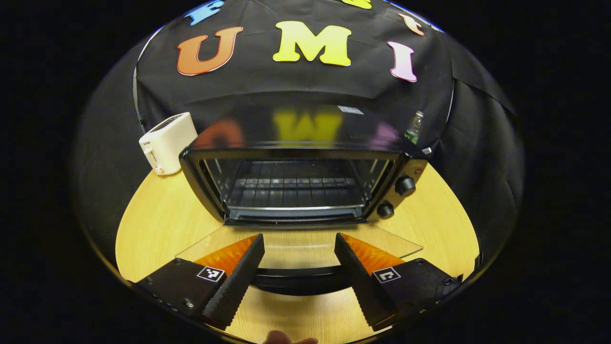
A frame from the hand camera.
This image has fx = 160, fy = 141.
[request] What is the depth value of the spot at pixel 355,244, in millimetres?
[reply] 118 mm.
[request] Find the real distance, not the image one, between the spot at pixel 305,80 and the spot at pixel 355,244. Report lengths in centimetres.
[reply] It's about 60.7 cm.
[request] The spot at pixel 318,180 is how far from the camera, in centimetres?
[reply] Close to 30.2 cm.
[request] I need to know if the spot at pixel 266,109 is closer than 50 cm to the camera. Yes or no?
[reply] Yes.
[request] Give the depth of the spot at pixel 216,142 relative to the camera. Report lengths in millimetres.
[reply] Depth: 141 mm.
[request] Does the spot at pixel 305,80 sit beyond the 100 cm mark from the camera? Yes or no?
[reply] No.
